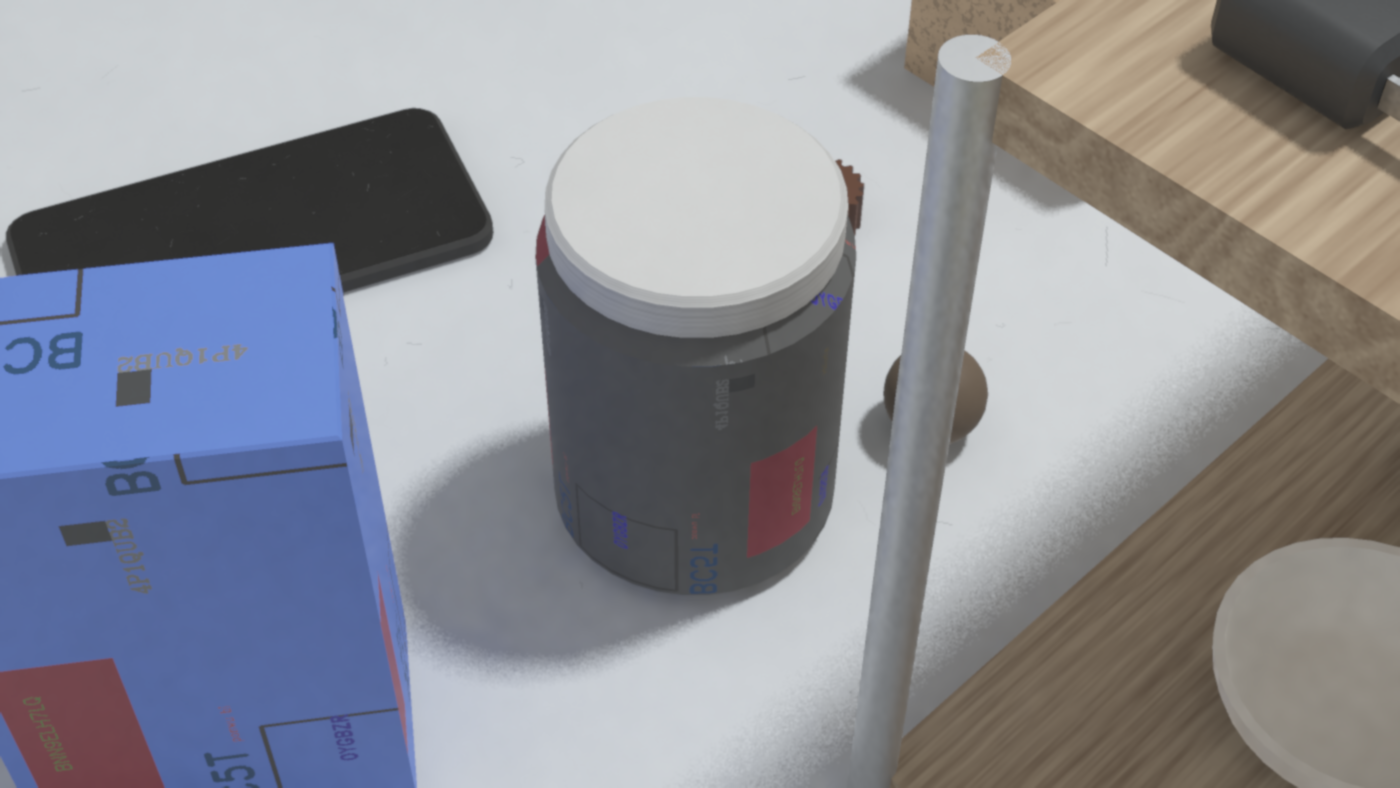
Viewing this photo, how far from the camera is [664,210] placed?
501mm

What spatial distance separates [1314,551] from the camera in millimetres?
535

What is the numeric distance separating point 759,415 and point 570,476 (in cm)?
7.1

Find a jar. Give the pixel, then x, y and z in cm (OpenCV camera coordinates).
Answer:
[695, 341], at (-0.1, -1.3, 49.3)

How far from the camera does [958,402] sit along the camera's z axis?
1.941 ft

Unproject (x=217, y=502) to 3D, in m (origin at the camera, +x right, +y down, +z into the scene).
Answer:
(-0.104, 0.023, 0.421)

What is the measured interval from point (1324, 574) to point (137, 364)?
32.2 cm

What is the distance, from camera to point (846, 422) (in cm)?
62.0

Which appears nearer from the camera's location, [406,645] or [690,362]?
[690,362]

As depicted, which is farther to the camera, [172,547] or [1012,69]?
[172,547]

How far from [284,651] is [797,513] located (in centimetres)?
15.9

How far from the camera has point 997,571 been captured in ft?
1.911

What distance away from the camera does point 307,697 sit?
0.483 m

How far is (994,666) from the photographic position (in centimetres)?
54.2

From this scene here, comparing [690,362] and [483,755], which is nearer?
[690,362]

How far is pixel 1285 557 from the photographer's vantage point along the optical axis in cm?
53.3

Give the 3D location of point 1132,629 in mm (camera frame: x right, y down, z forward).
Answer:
(122, 66, 551)

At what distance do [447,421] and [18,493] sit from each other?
22.0cm
